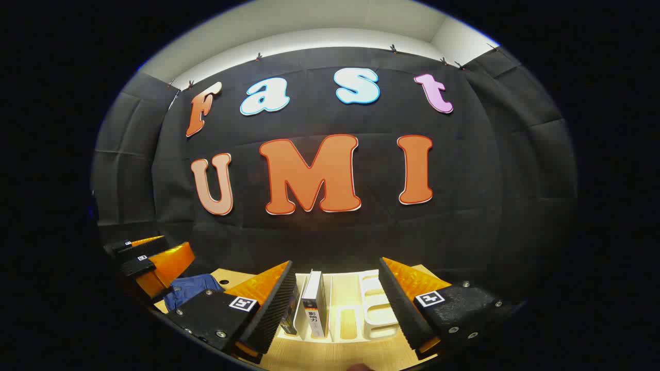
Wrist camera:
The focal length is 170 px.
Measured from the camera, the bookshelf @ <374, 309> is 11 inches away.
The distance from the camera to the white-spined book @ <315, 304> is 10 inches.
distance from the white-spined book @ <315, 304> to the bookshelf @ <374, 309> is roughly 6 inches
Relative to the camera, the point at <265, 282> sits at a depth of 4 inches.
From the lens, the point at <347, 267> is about 26 inches away.
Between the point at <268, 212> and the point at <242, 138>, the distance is 14 inches.
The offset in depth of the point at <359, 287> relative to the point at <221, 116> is -9 inches.
